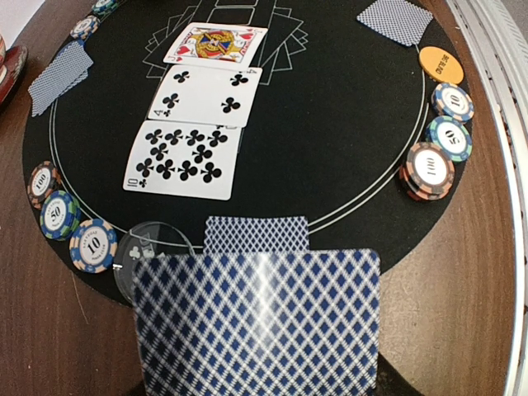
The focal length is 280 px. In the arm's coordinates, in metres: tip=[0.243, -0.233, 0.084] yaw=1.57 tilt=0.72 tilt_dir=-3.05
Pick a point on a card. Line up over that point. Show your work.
Card: at (178, 158)
Where the gripper would land: (274, 350)
Offset right in the image: about -0.075 m
Offset up in the image: about 0.111 m
Image right, in the arm's axes = (cos(yaw), sin(yaw)) = (cos(1.57), sin(1.57)) = (0.001, 1.000)
Image up, in the arm's axes = (-sin(yaw), cos(yaw)) = (-1.000, 0.001)
Move = offset right * image right + offset up * image up = -0.075 * (0.001, 1.000) + 0.111 * (-1.000, 0.001) = (-0.111, -0.075) m
Goal = tip + move = (0.243, -0.233) + (-0.111, -0.075) = (0.132, -0.308) m
Distance to move = sqrt((-0.111)^2 + (-0.075)^2) = 0.134 m
Lined up already (within 0.02 m)? 0.134 >= 0.02, so no
